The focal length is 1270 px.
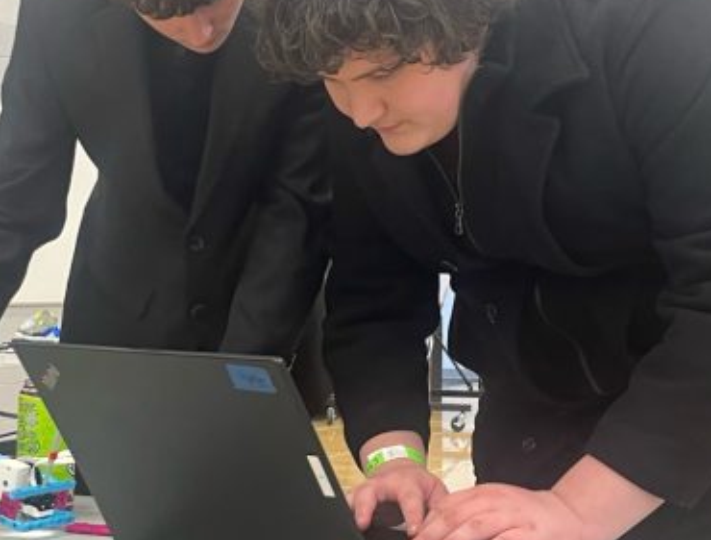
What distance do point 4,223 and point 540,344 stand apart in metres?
0.66

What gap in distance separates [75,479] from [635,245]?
2.01ft

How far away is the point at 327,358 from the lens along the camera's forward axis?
4.00 feet

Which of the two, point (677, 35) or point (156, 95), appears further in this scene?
point (156, 95)

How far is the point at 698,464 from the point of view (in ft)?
3.01

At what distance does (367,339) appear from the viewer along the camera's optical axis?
1.19 m

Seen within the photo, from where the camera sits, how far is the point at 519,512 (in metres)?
0.90

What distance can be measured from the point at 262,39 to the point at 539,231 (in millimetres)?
277

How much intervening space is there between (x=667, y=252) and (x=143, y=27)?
2.34 ft

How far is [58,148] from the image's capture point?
4.95 feet

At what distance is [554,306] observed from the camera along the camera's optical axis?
1108 mm

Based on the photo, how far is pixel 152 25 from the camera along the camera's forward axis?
130cm

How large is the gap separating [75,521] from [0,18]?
4.62 metres

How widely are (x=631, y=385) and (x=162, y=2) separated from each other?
567 mm

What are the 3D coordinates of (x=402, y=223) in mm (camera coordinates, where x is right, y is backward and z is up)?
(42, -1138, 41)

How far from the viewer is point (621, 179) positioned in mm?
1003

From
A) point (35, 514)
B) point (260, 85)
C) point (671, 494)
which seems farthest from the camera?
point (260, 85)

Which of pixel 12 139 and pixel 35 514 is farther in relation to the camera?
pixel 12 139

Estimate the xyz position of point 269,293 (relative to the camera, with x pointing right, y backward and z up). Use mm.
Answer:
(-91, -1359, -25)

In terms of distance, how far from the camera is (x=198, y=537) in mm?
927

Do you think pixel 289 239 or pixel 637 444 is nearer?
pixel 637 444

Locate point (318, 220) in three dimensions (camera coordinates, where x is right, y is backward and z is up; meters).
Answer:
(-0.04, -1.37, 0.05)

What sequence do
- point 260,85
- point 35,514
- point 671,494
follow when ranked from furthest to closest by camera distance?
point 260,85 > point 35,514 > point 671,494
